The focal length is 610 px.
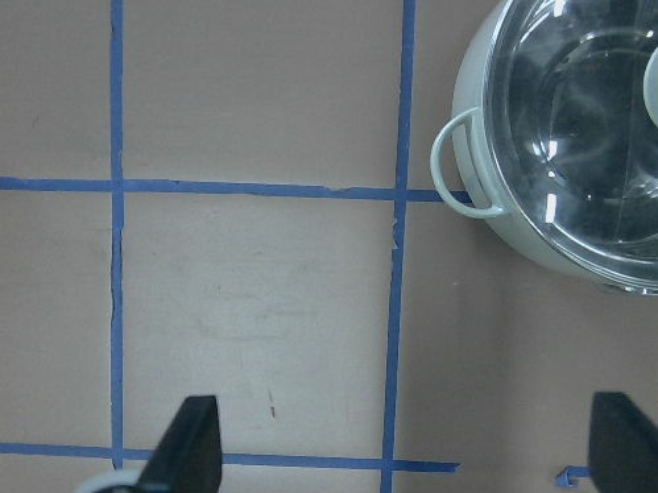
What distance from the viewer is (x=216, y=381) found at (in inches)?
20.43

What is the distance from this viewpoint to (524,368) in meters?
0.506

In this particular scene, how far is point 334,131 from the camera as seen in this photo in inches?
20.05

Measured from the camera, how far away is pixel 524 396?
50.6 cm

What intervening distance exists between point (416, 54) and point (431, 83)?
0.089 feet

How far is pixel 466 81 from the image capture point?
424mm

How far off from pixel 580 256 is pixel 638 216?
62 millimetres

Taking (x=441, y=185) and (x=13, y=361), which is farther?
(x=13, y=361)

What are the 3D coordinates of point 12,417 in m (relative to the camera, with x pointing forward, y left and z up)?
(0.529, 0.271, -0.146)

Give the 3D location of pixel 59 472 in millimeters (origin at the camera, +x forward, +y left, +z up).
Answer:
(526, 230, -194)

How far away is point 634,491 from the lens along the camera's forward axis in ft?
0.388

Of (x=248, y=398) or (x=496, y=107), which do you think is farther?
(x=248, y=398)

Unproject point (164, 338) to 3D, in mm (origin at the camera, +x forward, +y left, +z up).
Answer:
(520, 139, -78)

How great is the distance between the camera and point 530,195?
0.385 meters

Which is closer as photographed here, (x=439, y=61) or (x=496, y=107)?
(x=496, y=107)

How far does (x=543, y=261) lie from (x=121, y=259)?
34.0cm

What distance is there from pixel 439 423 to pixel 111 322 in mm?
291

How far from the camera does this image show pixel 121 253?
1.707 feet

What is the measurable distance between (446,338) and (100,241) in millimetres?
302

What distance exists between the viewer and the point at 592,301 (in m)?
0.503

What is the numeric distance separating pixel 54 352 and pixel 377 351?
0.900 feet
